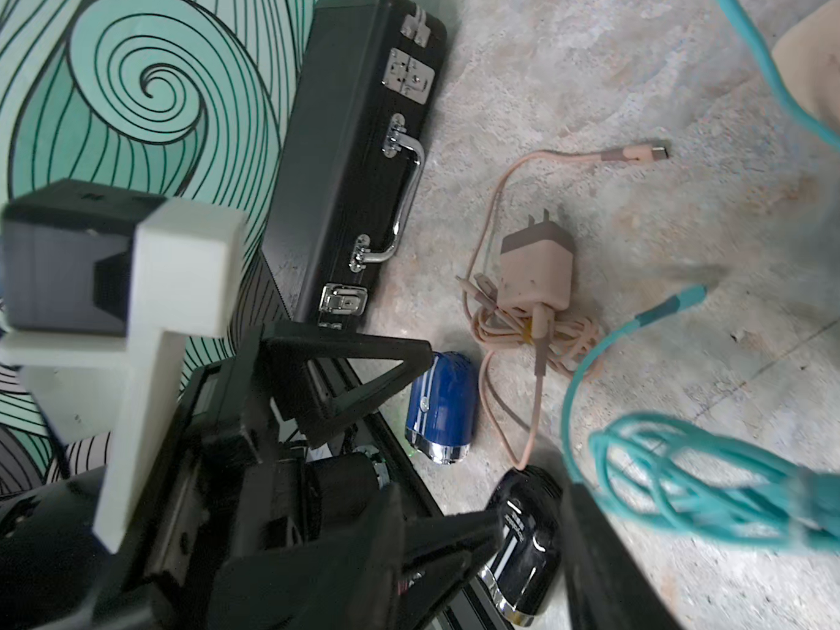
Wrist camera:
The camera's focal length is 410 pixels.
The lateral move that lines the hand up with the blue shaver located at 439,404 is 2.7 centimetres to the left.
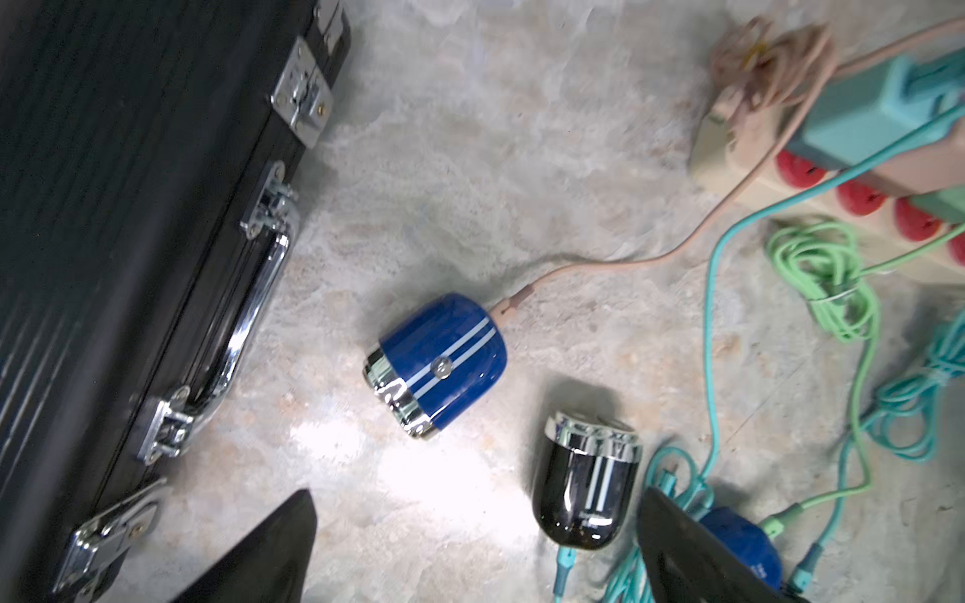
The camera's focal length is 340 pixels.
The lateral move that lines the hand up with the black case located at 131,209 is 12.8 centimetres to the left.
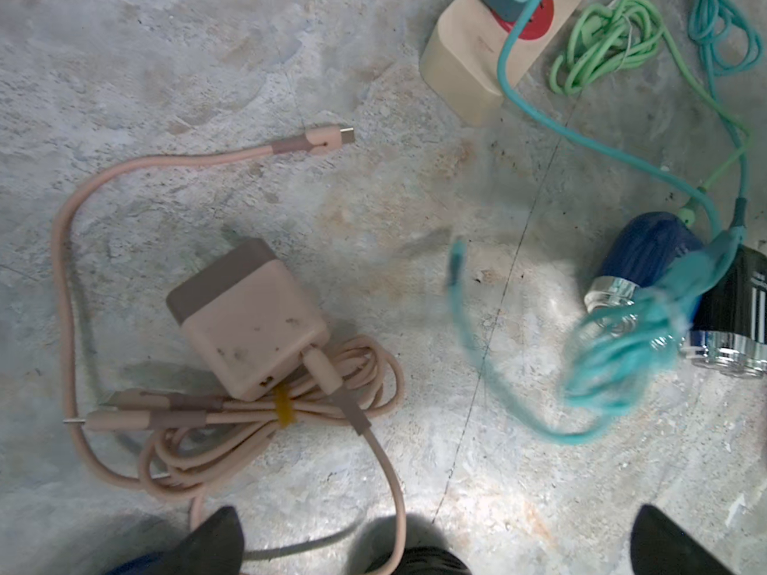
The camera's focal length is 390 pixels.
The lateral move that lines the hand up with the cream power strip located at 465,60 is 1.4 centimetres to the right.
